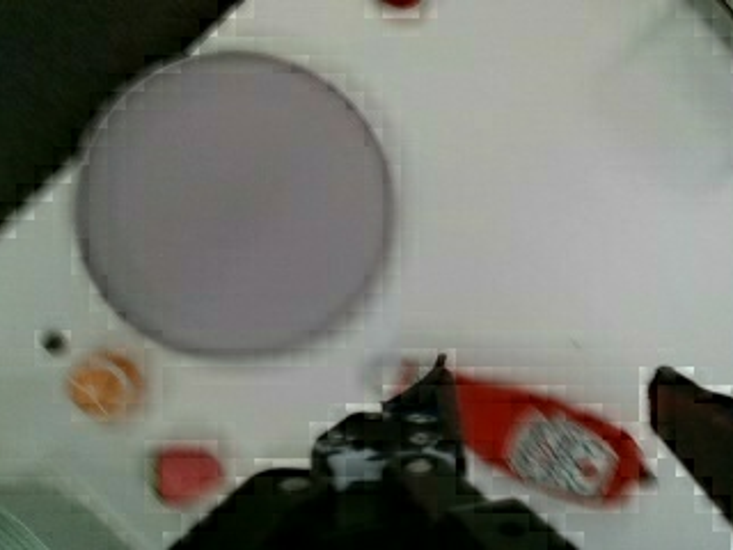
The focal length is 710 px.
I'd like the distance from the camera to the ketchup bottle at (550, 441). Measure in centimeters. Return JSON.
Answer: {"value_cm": 50.2}
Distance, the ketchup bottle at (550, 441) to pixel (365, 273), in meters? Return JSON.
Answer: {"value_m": 0.183}
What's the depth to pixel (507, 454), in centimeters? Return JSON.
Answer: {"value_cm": 50.6}
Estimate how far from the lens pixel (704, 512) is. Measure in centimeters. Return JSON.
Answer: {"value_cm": 53.6}
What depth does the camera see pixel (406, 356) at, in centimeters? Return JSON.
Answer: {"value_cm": 54.6}
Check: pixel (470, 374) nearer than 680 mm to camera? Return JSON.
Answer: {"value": true}
